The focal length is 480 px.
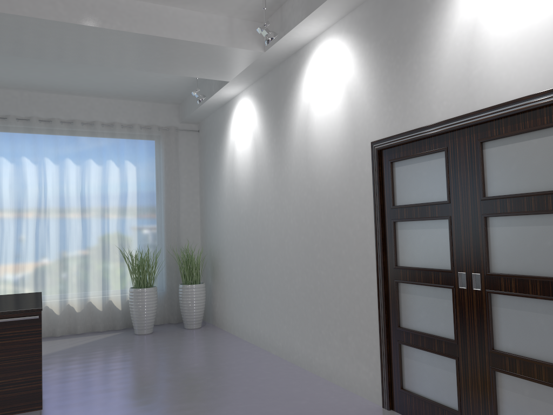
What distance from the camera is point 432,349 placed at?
3245 mm

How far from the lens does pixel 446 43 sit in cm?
309

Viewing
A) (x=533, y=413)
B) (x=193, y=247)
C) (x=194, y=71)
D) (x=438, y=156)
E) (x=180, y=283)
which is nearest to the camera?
(x=533, y=413)

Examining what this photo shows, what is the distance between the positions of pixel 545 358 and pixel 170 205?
5966 mm

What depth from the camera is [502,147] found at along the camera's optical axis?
2.77 meters

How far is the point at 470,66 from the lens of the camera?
9.60 ft

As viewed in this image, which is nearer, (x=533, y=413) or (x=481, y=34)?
(x=533, y=413)

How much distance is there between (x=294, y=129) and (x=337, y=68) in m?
0.90

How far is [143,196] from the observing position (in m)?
7.43

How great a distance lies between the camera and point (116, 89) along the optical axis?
22.7 ft

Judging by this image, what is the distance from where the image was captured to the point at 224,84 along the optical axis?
593 centimetres

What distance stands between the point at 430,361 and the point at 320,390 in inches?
47.1

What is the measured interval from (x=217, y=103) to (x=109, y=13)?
8.49 feet

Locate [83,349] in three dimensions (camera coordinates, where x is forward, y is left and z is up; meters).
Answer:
(5.96, 2.40, -1.76)

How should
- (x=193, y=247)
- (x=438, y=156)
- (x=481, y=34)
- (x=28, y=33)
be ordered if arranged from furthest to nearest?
(x=193, y=247) → (x=28, y=33) → (x=438, y=156) → (x=481, y=34)

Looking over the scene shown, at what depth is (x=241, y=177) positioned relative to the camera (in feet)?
20.5

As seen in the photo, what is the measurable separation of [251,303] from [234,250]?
840 mm

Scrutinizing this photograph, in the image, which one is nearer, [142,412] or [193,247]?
[142,412]

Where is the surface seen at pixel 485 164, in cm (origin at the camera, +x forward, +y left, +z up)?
(287, -125, 26)

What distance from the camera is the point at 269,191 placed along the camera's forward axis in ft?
18.0

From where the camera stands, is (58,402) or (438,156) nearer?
(438,156)

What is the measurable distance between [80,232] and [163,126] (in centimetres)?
210

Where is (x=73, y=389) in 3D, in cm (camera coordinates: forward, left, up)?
(438, 186, -166)
